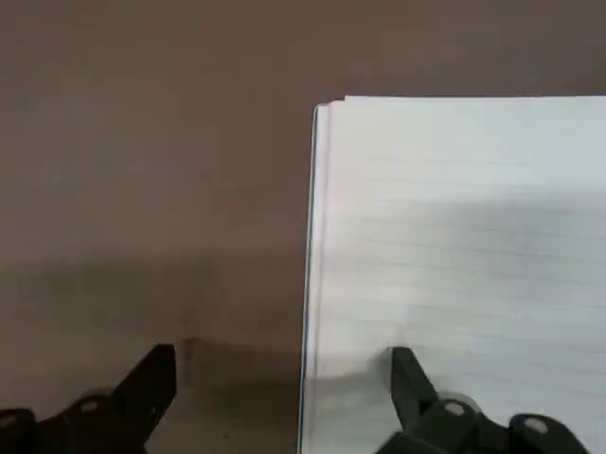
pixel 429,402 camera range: 10 centimetres
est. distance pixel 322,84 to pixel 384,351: 11 centimetres
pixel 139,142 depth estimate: 15 centimetres
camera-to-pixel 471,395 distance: 14 centimetres
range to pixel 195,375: 16 centimetres
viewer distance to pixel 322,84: 15 centimetres
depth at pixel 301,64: 15 centimetres
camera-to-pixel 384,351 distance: 14 centimetres
